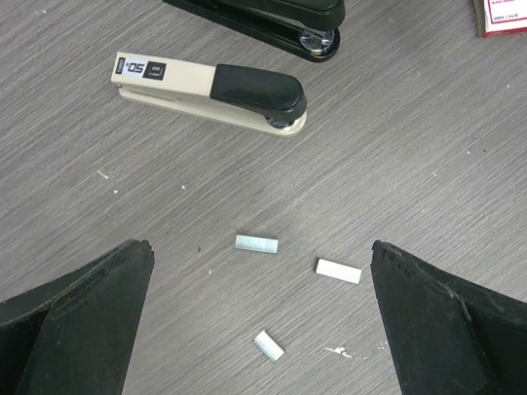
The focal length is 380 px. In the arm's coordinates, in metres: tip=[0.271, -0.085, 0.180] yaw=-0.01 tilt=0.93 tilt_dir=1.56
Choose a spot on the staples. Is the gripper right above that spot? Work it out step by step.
Staples: pixel (256, 243)
Going straight down, the gripper lands at: (260, 233)
Gap right in the picture: about -0.003 m
Gap up in the picture: about -0.008 m
Picture right, in the arm's axes = (cos(yaw), sin(yaw)) = (cos(-0.01), sin(-0.01)) = (1.000, -0.010)
Picture up, in the arm's axes = (-sin(yaw), cos(yaw)) = (0.010, 1.000)
Move = gap right * picture right + gap up * picture up = -0.003 * (1.000, -0.010) + (-0.008) * (0.010, 1.000) = (-0.003, -0.008) m
Target = tip + move = (0.271, -0.085) + (-0.003, -0.008) = (0.268, -0.093) m
Length of the move = sqrt((-0.003)^2 + (-0.008)^2) = 0.009 m
Lined up (within 0.02 m)? 0.009 < 0.02, so yes
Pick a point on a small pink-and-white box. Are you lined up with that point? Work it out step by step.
Small pink-and-white box: pixel (526, 7)
Going straight down, the gripper lands at: (260, 233)
Gap right in the picture: about 0.219 m
Gap up in the picture: about 0.184 m
Picture right, in the arm's axes = (cos(yaw), sin(yaw)) = (cos(-0.01), sin(-0.01)) = (1.000, -0.010)
Picture up, in the arm's axes = (-sin(yaw), cos(yaw)) = (0.010, 1.000)
Move = gap right * picture right + gap up * picture up = 0.219 * (1.000, -0.010) + 0.184 * (0.010, 1.000) = (0.221, 0.182) m
Target = tip + move = (0.271, -0.085) + (0.221, 0.182) = (0.492, 0.097) m
Length of the move = sqrt(0.221^2 + 0.182^2) = 0.286 m
Lined up (within 0.02 m)? 0.286 >= 0.02, so no
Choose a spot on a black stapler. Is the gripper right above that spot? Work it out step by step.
Black stapler: pixel (252, 5)
Going straight down, the gripper lands at: (260, 233)
Gap right in the picture: about -0.005 m
Gap up in the picture: about 0.165 m
Picture right, in the arm's axes = (cos(yaw), sin(yaw)) = (cos(-0.01), sin(-0.01)) = (1.000, -0.010)
Picture up, in the arm's axes = (-sin(yaw), cos(yaw)) = (0.010, 1.000)
Move = gap right * picture right + gap up * picture up = -0.005 * (1.000, -0.010) + 0.165 * (0.010, 1.000) = (-0.003, 0.165) m
Target = tip + move = (0.271, -0.085) + (-0.003, 0.165) = (0.268, 0.080) m
Length of the move = sqrt((-0.003)^2 + 0.165^2) = 0.165 m
Lined up (within 0.02 m)? 0.165 >= 0.02, so no
